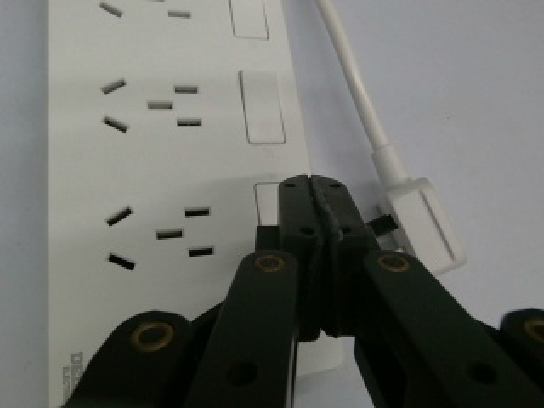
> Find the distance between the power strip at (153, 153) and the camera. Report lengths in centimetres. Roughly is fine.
12 centimetres
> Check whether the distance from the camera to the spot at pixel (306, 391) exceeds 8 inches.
no
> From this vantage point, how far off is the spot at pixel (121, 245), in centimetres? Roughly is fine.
11 centimetres
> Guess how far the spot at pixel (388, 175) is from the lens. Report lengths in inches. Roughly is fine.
6 inches
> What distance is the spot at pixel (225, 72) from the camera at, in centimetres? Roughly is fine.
14 centimetres
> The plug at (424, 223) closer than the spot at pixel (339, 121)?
yes
